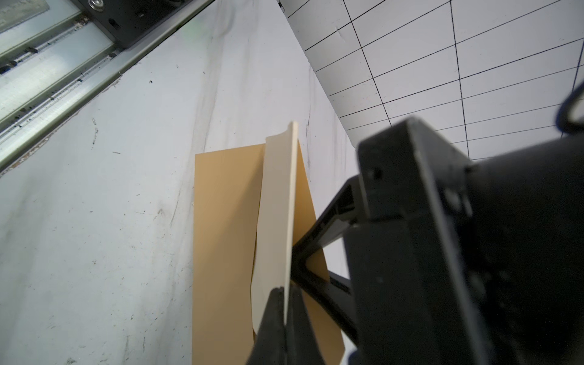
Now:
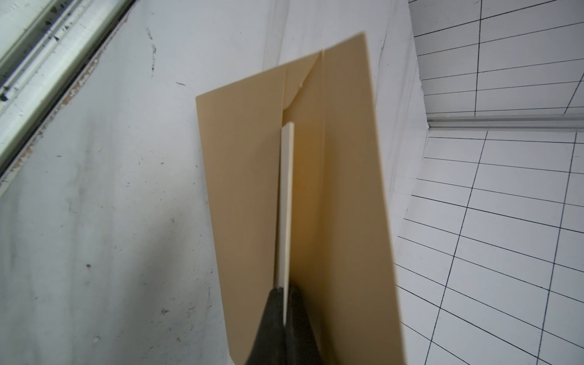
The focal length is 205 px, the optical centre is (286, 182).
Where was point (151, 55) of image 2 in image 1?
[94, 134]
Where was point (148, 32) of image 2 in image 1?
[94, 120]
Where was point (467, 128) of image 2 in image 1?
hidden
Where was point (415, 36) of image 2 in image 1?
[341, 116]
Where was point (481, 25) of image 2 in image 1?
[382, 106]
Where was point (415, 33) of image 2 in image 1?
[340, 114]
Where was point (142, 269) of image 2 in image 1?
[53, 311]
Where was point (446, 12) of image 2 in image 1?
[356, 99]
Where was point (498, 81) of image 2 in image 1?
hidden
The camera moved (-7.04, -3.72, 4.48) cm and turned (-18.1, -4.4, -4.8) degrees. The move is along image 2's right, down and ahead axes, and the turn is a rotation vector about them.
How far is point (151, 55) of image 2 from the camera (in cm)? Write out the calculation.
In image 1: (94, 134)
Lens distortion: small, but non-square pixels can throw off triangulation
Depth by eye ≈ 13.6 cm
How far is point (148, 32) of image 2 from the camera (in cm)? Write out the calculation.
In image 1: (94, 120)
Lens distortion: small, but non-square pixels can throw off triangulation
Depth by eye ≈ 13.3 cm
